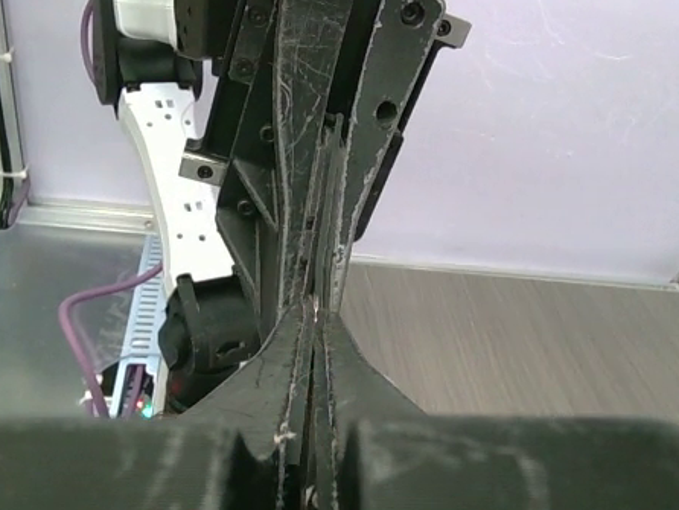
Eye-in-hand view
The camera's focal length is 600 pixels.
**Question:** Find the depth of the surface at <509, 130>. [cm] Answer in JSON.
**Answer:** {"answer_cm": 77.5}

**Question:** Camera distance of the surface at <475, 455> in cm? Answer in JSON.
**Answer:** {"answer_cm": 3.4}

**Question:** Report the point-to-point distance between the surface at <475, 455> and the surface at <533, 408>. [cm] Answer in JSON.
**Answer:** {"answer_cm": 66.1}

